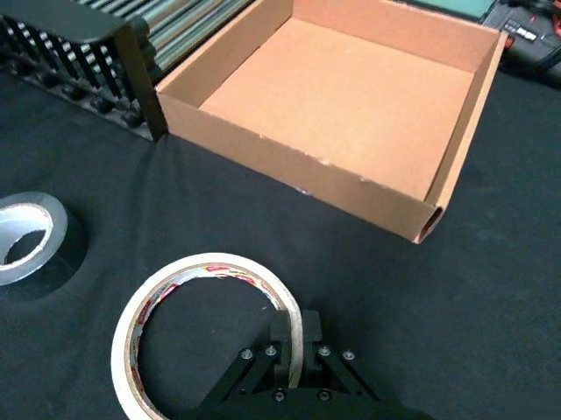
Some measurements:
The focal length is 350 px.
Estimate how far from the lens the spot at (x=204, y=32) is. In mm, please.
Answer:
Close to 260 mm.
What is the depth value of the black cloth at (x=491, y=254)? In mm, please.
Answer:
210 mm from the camera.
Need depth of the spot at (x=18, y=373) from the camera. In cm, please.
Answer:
Somewhere near 17.2 cm.
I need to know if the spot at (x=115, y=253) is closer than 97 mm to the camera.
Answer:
no
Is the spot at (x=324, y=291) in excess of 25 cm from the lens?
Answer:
no
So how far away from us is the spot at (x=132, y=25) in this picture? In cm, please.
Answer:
20.0 cm or so.
